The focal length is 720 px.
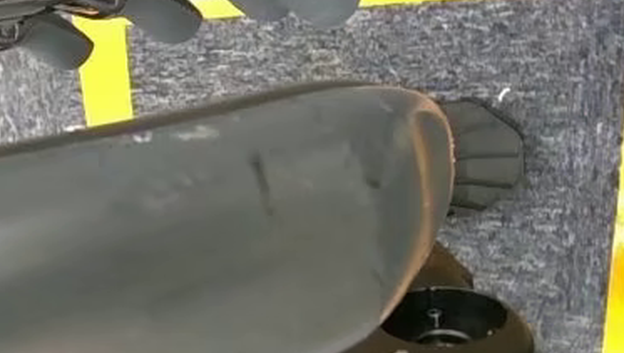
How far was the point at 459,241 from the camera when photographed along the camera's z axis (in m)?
0.667

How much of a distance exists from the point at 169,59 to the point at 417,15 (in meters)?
0.232

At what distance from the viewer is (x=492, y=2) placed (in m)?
0.607

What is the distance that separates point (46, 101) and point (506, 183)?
0.464m

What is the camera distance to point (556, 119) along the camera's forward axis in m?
0.621

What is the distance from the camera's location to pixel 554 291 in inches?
26.04

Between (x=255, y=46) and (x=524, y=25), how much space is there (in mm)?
223

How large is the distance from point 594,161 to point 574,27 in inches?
4.21

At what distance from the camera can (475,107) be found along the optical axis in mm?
620

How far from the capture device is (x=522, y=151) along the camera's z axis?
628 millimetres

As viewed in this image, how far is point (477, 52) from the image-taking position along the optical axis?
0.620 m

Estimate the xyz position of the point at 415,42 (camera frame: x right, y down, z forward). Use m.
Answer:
(0.082, -0.111, 0.629)

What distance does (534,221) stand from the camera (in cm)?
64.8

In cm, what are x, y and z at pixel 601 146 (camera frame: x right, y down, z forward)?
(22.1, -2.3, 61.8)

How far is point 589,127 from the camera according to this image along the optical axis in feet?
2.024

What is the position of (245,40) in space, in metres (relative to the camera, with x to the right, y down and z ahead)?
(-0.064, -0.125, 0.669)
